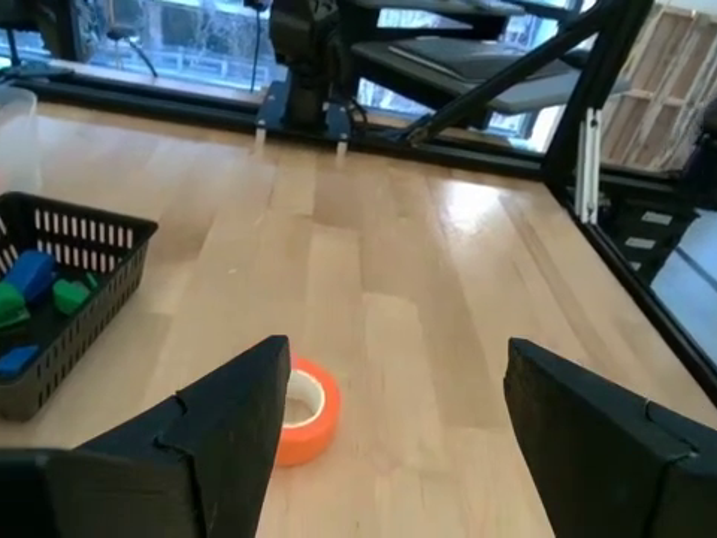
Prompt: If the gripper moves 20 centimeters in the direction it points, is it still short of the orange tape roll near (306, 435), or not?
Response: No

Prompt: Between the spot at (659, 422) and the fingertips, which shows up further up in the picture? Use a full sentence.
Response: The fingertips are further up in the picture.

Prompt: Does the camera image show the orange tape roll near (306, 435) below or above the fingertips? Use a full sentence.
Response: The orange tape roll near (306, 435) appears below the fingertips in the camera image.

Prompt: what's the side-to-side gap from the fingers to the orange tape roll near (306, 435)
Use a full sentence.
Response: The horizontal offset in the image from the tool tip to the orange tape roll near (306, 435) is 3.4 centimeters to the left.

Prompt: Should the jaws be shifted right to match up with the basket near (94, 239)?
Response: No

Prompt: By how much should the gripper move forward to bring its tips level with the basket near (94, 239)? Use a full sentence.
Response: The along-axis distance from the fingertips to the basket near (94, 239) works out to 24.3 centimeters.

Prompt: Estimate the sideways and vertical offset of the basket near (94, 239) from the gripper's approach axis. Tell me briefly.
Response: Move 19.8 centimeters to the left and 4.2 centimeters down.

